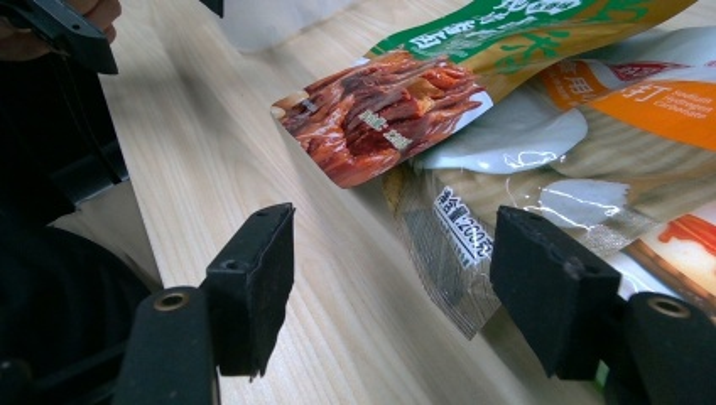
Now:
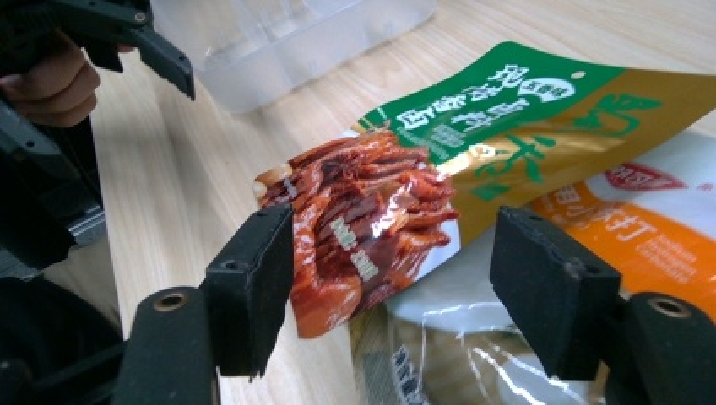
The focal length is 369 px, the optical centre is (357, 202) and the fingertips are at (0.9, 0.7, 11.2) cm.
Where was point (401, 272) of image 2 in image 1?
[437, 133]
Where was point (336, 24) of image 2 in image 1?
out of view
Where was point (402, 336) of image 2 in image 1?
[444, 181]
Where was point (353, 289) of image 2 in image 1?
[390, 155]
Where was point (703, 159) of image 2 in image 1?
[706, 43]
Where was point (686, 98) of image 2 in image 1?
out of view
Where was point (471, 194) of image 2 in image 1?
[495, 74]
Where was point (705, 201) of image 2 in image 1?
[713, 71]
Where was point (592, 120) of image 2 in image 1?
[602, 17]
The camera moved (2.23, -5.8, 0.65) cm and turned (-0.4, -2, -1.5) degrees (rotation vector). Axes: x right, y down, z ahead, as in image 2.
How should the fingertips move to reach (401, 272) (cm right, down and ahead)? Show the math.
Match in image 1: (437, 133)
Lens distortion: small
Without the rotation = (437, 133) rotated by (0.4, 2, 1.5) degrees = (453, 132)
Disparity in y = 132 - 272 = -140 px
Pixels from centre = 132 - 202 = -70 px
Depth = (focal length * move down - pixels from centre * move ahead) / disparity = (369 * (-5.8) - (-70) * 0.65) / (-140) = (-2140.2 - (-45.5)) / (-140) = -2094.7 / (-140) = 15.0 cm
Right of the camera = (x - centre x) * depth / focal length = (401 - 357) * 15.0 / 369 = 1.8 cm
Down from the camera = (y - centre y) * depth / focal length = (272 - 202) * 15.0 / 369 = 2.8 cm
Offset = (right, down, depth) - fingertips = (1.8, 2.8, 15.0) - (0.9, 0.7, 11.2) = (0.9, 2.1, 3.8) cm
Between the fingers? no
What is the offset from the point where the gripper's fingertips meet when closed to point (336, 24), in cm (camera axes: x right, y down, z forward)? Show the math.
Match in image 1: out of view, so can't triangulate
Depth by eye: about 28.6 cm
Right of the camera = (x - centre x) * depth / focal length = (336 - 357) * 28.6 / 369 = -1.6 cm
Down from the camera = (y - centre y) * depth / focal length = (24 - 202) * 28.6 / 369 = -13.8 cm
Offset = (right, down, depth) - fingertips = (-1.6, -13.8, 28.6) - (0.9, 0.7, 11.2) = (-2.5, -14.5, 17.4) cm
Between the fingers? no
